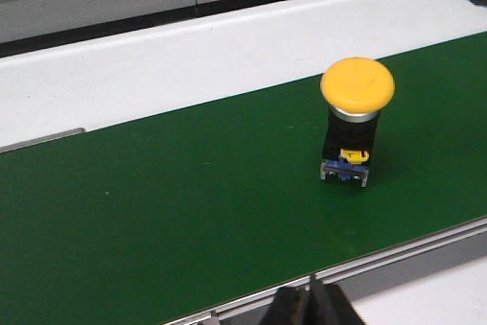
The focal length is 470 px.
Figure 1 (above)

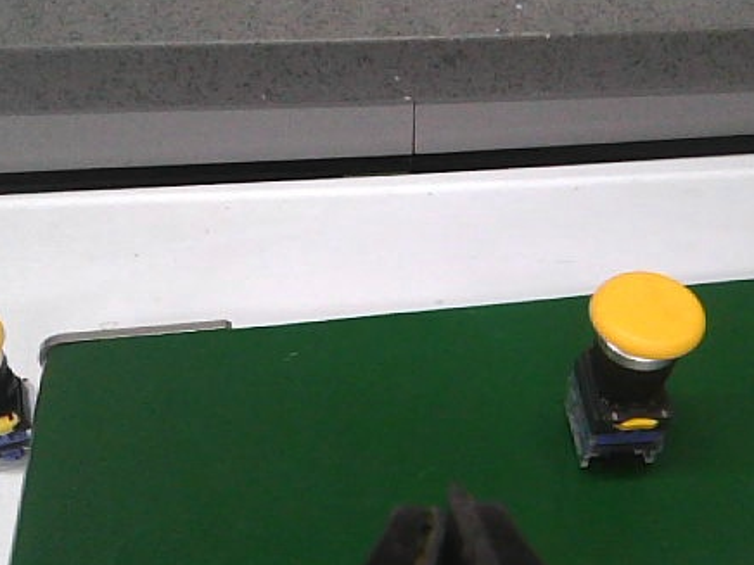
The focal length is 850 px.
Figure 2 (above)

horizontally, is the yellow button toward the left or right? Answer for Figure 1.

Right

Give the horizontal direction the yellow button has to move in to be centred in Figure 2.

Left

